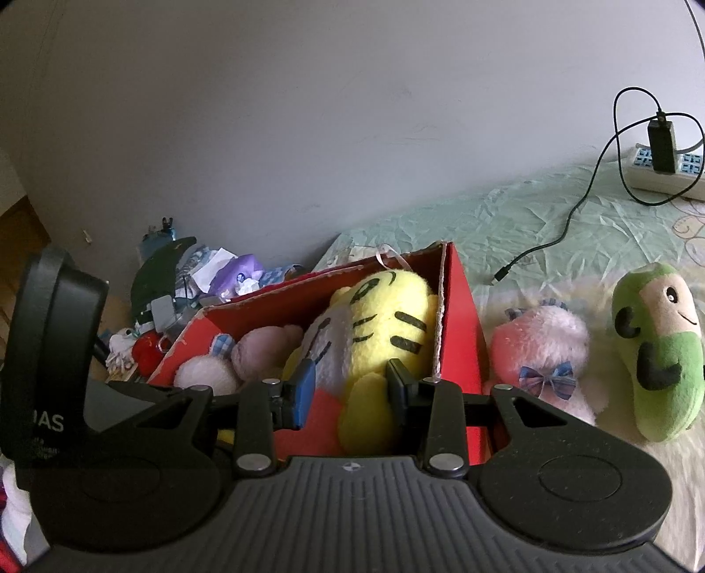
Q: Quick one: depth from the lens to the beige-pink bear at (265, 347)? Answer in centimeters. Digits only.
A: 25.9
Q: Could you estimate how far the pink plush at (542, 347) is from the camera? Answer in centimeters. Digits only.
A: 18.2
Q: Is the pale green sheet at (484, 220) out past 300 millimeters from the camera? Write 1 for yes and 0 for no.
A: 1
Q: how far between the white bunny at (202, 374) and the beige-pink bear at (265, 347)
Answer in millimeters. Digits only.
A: 73
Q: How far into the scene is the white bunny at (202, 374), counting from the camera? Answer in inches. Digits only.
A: 10.6
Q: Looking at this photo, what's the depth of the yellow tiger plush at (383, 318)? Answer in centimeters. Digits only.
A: 16.0
